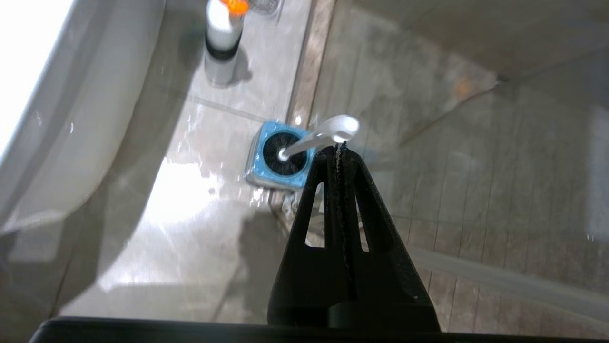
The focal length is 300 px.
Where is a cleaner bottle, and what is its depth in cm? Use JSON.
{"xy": [216, 72], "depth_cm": 62.1}
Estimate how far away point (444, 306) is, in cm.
77.4
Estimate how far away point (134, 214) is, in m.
0.62
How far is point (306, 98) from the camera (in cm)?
70.8
